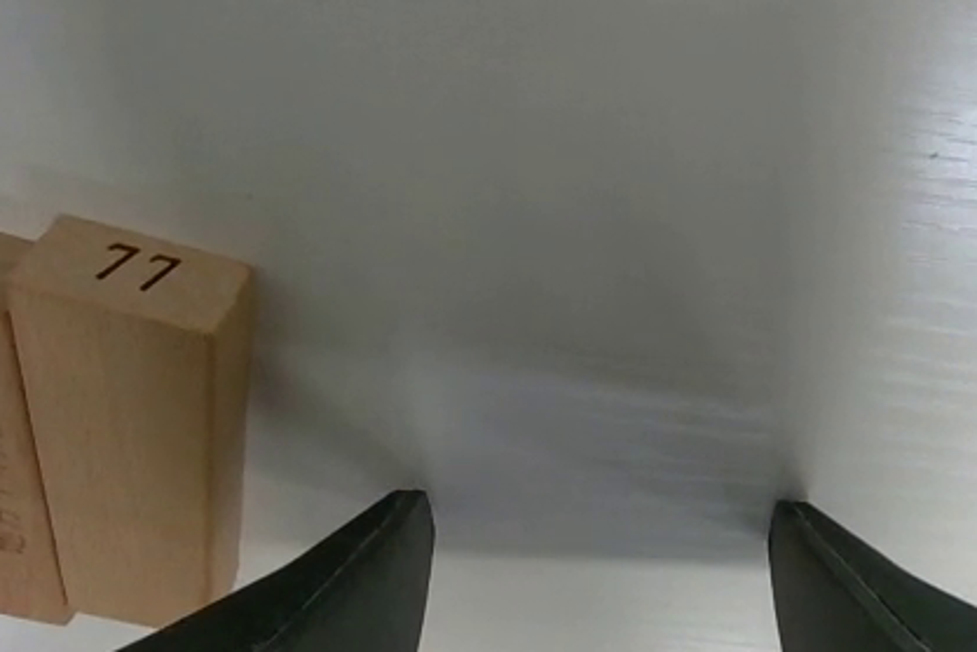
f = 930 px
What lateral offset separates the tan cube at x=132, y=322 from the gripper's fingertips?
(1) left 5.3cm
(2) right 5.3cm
1
